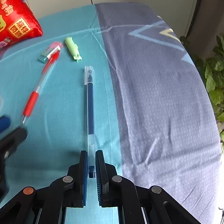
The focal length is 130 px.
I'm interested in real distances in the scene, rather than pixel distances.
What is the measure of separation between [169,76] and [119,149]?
4.90 inches

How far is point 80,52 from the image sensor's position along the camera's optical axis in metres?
0.19

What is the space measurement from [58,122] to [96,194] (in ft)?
0.32

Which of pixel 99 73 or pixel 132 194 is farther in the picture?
pixel 99 73

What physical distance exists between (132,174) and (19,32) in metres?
0.34

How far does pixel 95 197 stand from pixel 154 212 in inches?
3.29

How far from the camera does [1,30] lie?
16.0cm

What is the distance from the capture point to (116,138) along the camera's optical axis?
138mm

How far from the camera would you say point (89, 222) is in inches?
3.97

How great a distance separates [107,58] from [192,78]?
0.448ft

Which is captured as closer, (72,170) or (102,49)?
(72,170)

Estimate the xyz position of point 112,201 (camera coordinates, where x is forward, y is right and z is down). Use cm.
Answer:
(6.4, 0.3, 5.3)

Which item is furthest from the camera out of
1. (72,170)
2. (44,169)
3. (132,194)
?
(44,169)

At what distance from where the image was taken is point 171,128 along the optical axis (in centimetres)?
14.1

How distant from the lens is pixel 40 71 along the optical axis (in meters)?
0.18

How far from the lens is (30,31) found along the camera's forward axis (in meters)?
0.20

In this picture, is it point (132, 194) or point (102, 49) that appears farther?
point (102, 49)

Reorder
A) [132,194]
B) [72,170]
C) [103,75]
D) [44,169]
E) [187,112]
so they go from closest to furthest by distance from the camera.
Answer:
[132,194], [72,170], [44,169], [187,112], [103,75]

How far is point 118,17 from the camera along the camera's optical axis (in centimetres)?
23.3

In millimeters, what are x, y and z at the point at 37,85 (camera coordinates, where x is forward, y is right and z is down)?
(166, -110, -42)

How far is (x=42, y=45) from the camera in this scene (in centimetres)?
20.8

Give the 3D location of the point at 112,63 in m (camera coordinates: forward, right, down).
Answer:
(0.180, 0.003, -0.072)

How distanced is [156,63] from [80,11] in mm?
260
